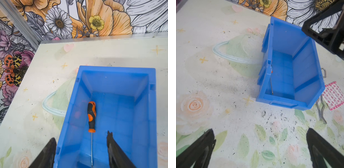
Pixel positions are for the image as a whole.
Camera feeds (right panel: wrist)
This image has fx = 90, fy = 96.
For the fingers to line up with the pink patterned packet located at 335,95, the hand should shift 31 centimeters right.
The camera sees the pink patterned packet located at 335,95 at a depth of 39 centimeters.
